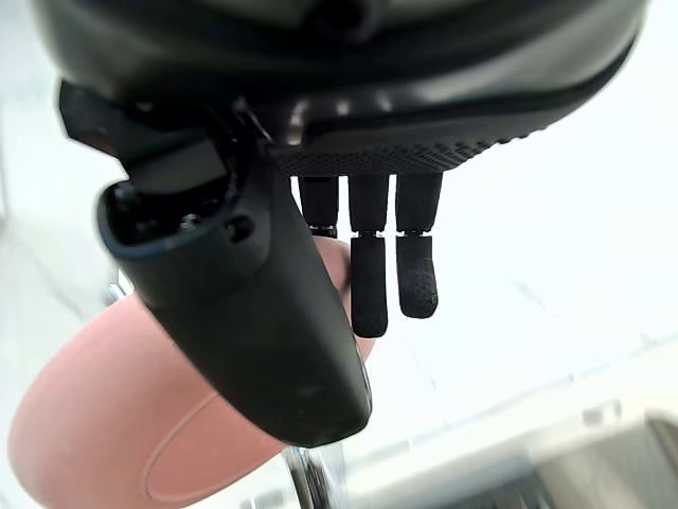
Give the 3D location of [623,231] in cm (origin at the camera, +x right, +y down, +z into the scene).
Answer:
(31.3, -2.9, 35.4)

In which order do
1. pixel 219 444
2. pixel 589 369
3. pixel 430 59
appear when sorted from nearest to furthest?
pixel 430 59, pixel 219 444, pixel 589 369

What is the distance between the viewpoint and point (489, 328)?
1.253 ft

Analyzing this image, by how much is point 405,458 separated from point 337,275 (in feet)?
1.197

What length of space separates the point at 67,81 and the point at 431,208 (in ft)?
0.366

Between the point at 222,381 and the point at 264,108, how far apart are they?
1.98 inches

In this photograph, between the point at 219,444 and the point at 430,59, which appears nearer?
the point at 430,59

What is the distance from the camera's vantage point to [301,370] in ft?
0.221

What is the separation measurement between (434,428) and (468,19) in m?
0.427

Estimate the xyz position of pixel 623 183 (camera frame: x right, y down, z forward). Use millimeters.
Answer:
(320, -84, 362)

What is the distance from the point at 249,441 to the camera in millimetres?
165

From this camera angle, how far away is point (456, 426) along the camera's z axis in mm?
374

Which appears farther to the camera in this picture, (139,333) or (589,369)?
(589,369)

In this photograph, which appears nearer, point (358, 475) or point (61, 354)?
point (61, 354)

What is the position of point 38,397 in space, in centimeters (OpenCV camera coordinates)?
(-10.0, 4.6, 10.3)

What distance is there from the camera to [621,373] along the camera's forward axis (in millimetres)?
332

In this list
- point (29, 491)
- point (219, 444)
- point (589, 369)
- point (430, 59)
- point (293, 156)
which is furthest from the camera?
point (589, 369)

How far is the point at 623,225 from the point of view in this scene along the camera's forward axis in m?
0.355

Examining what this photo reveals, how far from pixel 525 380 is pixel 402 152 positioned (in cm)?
38.7

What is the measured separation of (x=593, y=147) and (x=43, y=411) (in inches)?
20.23

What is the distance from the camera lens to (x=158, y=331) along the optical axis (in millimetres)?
106

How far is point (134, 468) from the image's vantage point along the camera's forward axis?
0.107 metres

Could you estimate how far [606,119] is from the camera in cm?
37.9
